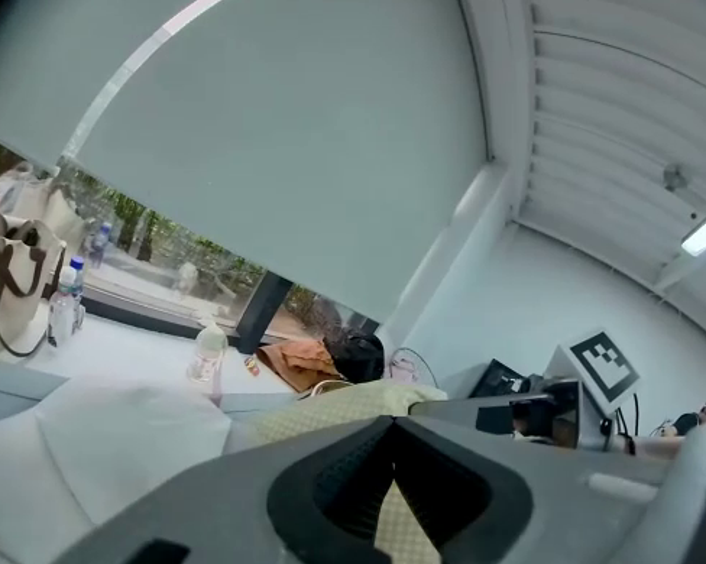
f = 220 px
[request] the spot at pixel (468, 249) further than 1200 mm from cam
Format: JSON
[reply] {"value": true}
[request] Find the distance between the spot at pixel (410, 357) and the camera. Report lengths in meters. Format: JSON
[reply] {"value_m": 1.525}
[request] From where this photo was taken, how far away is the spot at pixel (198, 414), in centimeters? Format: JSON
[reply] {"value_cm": 45.4}
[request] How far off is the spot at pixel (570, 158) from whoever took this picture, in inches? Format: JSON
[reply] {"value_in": 50.2}
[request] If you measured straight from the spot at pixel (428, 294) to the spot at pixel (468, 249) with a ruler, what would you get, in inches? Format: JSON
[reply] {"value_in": 21.1}
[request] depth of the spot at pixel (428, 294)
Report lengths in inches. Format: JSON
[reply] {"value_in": 61.1}
